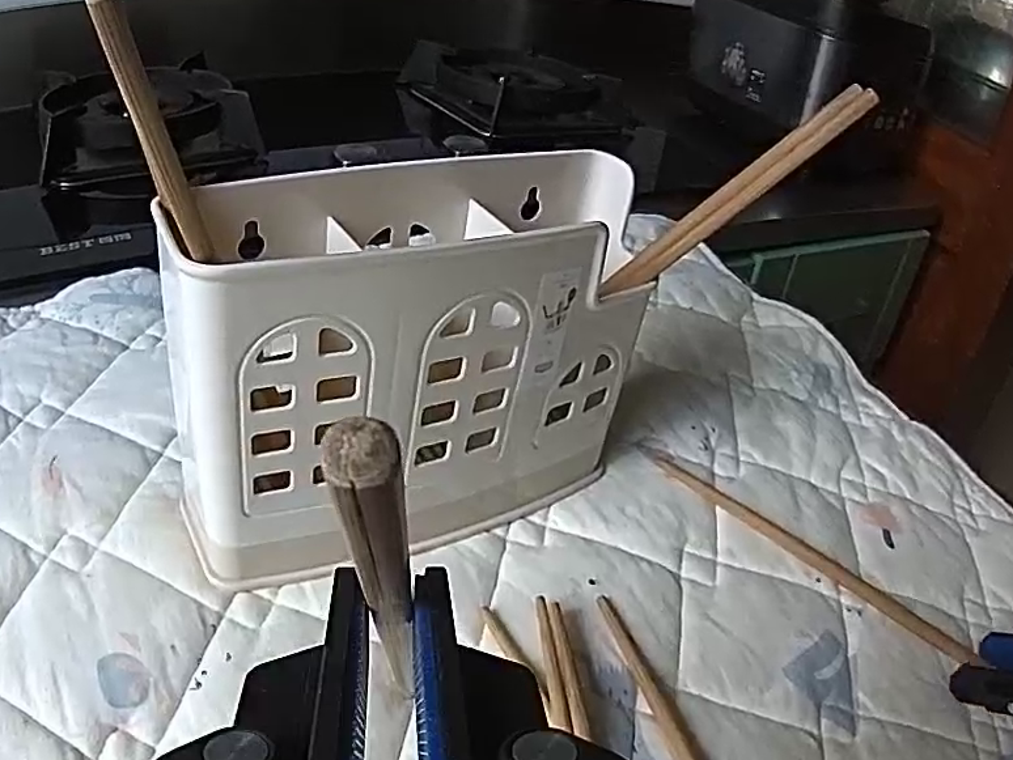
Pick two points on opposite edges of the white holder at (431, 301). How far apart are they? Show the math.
Physical size ≈ 15.7 cm
Edge pixels: (391, 163), (432, 544)
Size in the image = √((432 - 391)² + (544 - 163)²) = 383 px
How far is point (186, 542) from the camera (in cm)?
32.9
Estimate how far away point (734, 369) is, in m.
0.470
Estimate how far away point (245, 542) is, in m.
0.301
